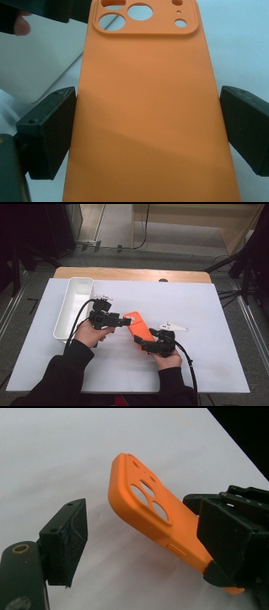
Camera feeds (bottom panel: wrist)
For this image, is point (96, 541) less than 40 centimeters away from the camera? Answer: yes
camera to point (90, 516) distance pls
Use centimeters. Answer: 19.2 centimeters
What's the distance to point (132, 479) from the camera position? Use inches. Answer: 4.7 inches
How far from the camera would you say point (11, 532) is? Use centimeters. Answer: 15.1 centimeters
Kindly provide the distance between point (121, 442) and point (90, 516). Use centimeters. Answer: 12.7 centimeters
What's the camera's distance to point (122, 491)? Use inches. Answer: 4.1 inches
